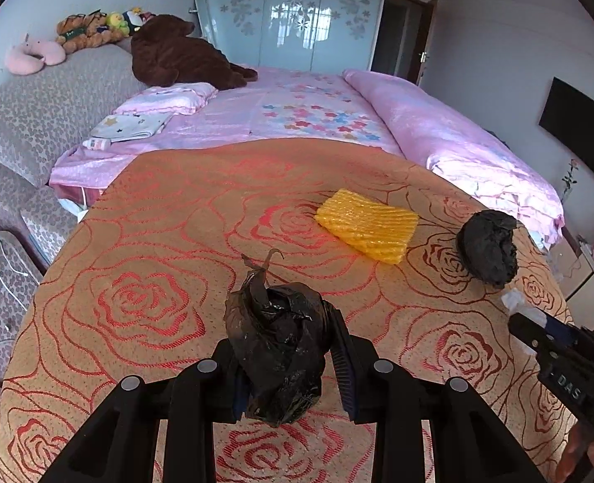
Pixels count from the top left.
From the viewpoint of this photo, the crumpled black plastic bag at 281,354 is 8 centimetres away.
Between the orange rose-patterned blanket at 148,237 and the surface at 264,42, the more distant from the lens is the surface at 264,42.
The distance from the camera to the foam sheet at 368,225 exceeds that to the surface at 97,392 by 11 centimetres.
Measured from the camera, the farther of the surface at 191,369 and the surface at 179,95 is the surface at 179,95.
In the comparison between the surface at 421,57 and the surface at 249,351, the closer to the camera is the surface at 249,351.
From where the picture was taken, the surface at 409,303 is about 17 centimetres away.
